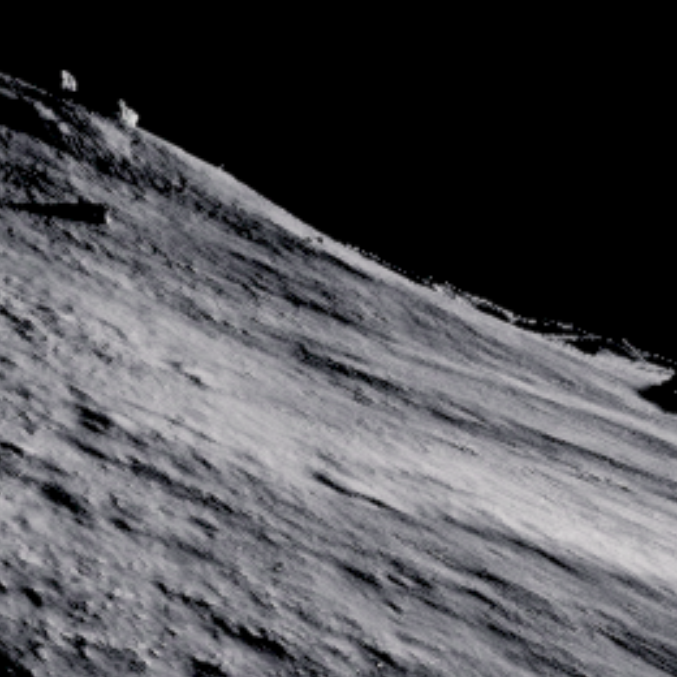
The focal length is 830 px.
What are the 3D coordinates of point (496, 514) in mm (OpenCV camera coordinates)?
(3240, 3755, 17900)

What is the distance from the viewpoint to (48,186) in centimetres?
5105

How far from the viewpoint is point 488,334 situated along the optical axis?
6972 cm

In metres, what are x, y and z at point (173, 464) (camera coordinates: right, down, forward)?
(-2.75, 2.09, 13.58)

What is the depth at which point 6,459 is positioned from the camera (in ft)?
36.5

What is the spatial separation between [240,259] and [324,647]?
47.2 metres

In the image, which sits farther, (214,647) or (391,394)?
(391,394)

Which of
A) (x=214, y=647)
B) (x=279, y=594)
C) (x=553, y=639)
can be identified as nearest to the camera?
(x=214, y=647)

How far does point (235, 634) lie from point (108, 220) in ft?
137

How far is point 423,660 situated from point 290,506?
474cm

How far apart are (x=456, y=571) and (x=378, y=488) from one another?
417cm

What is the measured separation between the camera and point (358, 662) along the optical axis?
8.47 metres

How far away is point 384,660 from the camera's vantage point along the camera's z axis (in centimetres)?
876

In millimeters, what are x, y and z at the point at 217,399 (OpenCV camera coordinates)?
(-3044, 1552, 20761)

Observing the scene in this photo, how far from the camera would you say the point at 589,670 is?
10619mm

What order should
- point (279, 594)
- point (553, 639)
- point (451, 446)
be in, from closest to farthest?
point (279, 594), point (553, 639), point (451, 446)

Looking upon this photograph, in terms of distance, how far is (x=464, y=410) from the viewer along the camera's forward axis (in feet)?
112

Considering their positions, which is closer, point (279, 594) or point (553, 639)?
point (279, 594)

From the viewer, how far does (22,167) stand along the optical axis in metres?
53.2

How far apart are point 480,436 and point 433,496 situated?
38.1 ft

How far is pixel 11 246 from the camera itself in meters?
34.3

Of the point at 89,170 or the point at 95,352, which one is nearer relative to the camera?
the point at 95,352

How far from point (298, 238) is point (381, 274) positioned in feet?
26.7
